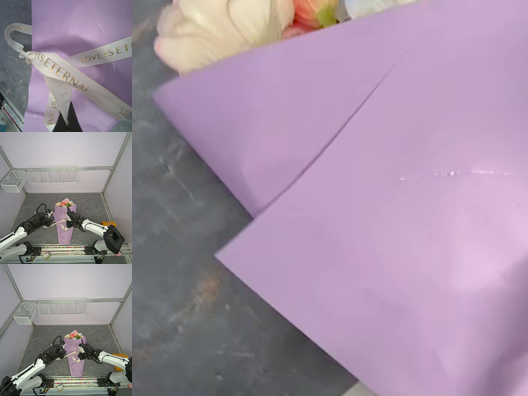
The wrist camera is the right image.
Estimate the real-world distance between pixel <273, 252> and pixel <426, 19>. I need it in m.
0.129 m
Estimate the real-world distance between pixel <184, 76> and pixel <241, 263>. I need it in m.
0.113 m
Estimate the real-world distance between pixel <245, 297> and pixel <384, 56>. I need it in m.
0.136 m
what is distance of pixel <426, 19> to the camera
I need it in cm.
25.6 cm
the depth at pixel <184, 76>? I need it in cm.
28.9 cm
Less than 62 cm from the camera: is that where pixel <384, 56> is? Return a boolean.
true
